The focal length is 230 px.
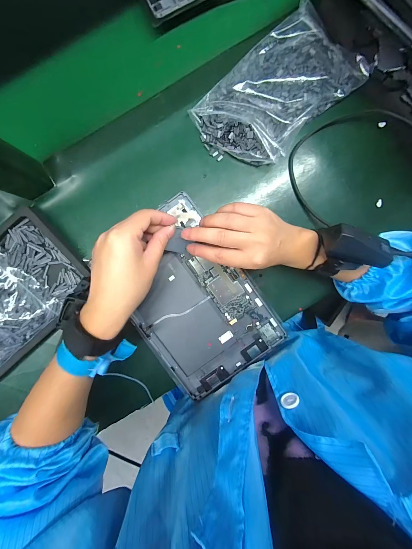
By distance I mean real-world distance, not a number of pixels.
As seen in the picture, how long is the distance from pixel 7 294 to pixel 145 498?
0.295m

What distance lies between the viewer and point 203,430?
262 millimetres

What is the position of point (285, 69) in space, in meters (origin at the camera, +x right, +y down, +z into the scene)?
(0.110, -0.288, 0.311)

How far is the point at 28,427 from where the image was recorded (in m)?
0.232

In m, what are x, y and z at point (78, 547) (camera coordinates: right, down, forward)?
(-0.105, 0.221, 0.200)

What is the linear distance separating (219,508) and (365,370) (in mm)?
192

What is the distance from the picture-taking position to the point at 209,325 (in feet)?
1.120

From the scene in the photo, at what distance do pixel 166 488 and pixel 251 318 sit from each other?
0.675 feet

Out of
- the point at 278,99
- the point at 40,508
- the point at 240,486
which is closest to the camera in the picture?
the point at 240,486

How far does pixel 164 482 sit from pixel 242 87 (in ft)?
1.565

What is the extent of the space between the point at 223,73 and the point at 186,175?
0.151 m

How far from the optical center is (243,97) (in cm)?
31.6

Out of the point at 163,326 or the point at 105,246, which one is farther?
the point at 163,326

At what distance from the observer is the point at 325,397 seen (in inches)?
9.79

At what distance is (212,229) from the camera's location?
9.89 inches

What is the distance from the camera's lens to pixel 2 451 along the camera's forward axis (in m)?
0.225

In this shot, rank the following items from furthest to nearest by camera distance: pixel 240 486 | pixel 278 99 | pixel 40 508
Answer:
pixel 278 99 > pixel 40 508 > pixel 240 486

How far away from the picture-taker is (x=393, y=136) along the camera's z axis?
34.4 centimetres

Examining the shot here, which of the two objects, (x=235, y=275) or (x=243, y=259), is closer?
(x=243, y=259)

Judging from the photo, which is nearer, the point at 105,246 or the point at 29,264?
the point at 105,246

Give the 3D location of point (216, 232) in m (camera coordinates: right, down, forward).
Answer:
(0.010, -0.047, 0.250)

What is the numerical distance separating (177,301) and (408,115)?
41.1 centimetres

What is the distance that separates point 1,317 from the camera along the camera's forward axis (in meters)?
0.305
